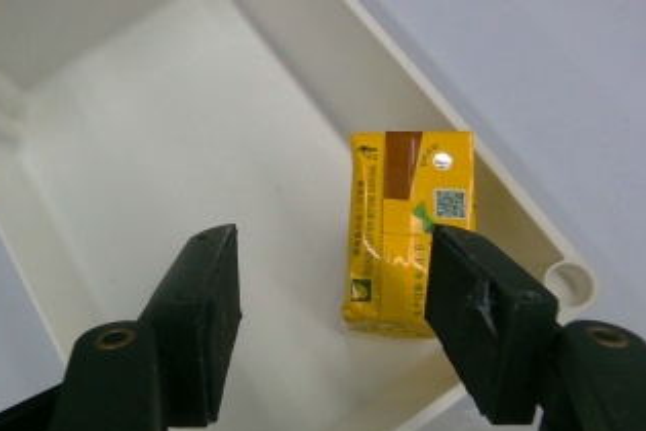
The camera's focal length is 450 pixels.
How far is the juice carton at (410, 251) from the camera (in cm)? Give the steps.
Real span ~ 6.3 cm
Edge pixels: (406, 334), (416, 131)
Apparent span = sqrt((416 - 406)**2 + (334 - 131)**2) = 203 px
Depth = focal length * real span / apparent span = 450 * 6.3 / 203 = 14.0 cm
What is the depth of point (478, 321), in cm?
8.0
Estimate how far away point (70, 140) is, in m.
0.275
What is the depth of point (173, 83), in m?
0.277
